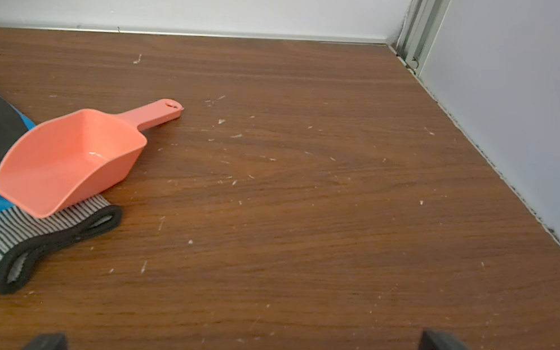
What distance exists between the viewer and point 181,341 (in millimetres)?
194

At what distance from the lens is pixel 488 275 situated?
0.878 ft

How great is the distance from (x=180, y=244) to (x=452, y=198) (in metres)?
0.211

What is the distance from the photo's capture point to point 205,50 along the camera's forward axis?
0.435 m

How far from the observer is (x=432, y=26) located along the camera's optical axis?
50.6cm

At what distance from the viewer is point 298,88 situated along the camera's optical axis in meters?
0.406

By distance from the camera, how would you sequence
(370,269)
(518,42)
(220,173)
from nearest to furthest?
(370,269)
(220,173)
(518,42)

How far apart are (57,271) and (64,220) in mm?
27

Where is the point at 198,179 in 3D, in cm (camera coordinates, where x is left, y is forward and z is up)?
(6.2, 27.9, -0.3)

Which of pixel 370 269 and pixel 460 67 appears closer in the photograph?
pixel 370 269

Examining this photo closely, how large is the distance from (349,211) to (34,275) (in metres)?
0.207

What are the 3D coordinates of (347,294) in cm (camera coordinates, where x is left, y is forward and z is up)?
(-3.7, 23.5, -6.4)

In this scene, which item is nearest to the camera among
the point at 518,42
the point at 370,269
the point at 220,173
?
the point at 370,269

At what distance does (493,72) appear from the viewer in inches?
16.84

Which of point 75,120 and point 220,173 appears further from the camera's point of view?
point 220,173

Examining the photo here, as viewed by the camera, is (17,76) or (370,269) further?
(17,76)

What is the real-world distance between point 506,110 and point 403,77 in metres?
0.104

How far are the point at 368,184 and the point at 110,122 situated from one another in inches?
7.91

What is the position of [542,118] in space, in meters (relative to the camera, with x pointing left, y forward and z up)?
(-0.232, 0.377, 0.050)

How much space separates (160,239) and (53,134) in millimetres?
95

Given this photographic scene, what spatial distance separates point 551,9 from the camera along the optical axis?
0.364m

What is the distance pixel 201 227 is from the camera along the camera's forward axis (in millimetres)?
247

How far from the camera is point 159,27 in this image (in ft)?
1.438
